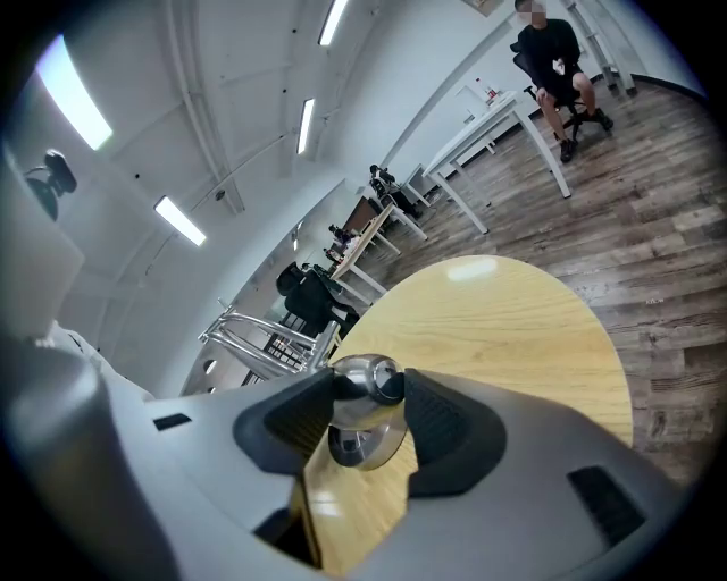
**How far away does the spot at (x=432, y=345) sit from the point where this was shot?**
~23.4 centimeters

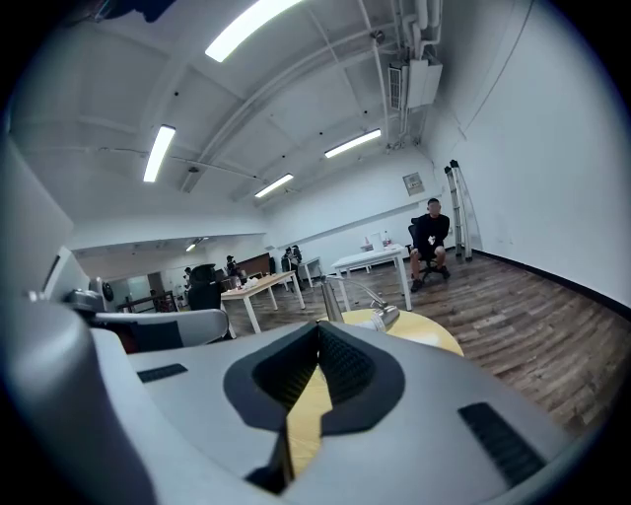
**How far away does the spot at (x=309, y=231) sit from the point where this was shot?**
~515.1 centimeters

